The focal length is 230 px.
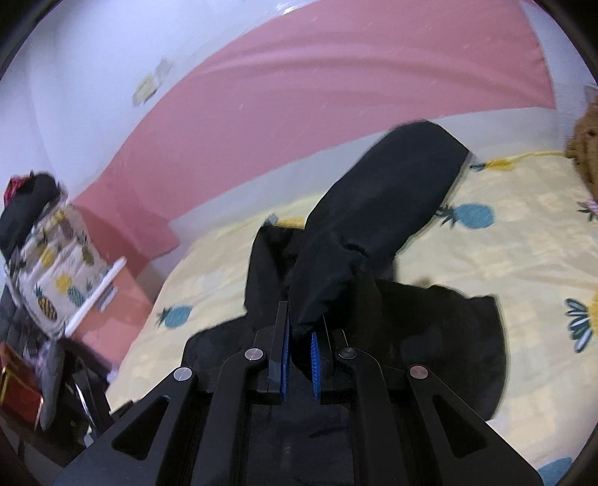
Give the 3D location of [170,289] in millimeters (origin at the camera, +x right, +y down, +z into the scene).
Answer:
(-448, 133, 720)

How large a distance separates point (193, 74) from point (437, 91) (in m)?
0.745

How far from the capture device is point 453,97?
42.6cm

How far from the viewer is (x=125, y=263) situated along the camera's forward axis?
71.6 cm

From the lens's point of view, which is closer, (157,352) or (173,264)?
(157,352)

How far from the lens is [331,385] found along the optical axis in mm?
62

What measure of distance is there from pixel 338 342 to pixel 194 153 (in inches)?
33.05

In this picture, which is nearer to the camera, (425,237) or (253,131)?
(425,237)

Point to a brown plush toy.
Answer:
(585, 150)

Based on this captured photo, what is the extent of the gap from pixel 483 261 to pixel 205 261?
790mm

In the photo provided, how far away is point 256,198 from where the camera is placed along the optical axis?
791 mm

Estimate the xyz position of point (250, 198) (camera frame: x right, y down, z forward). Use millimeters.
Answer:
(-163, -190, 793)

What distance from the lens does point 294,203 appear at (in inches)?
30.08

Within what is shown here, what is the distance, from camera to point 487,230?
1.218ft

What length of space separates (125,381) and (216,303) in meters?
0.390

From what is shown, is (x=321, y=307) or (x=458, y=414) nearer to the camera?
(x=458, y=414)

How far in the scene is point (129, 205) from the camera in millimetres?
948

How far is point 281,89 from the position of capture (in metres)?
0.540
